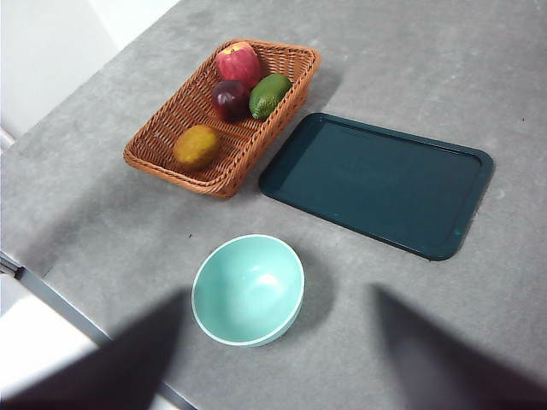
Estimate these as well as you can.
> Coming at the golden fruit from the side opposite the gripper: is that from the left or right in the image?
left
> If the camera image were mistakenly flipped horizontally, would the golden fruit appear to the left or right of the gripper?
right
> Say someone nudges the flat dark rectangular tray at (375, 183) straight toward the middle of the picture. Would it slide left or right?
left
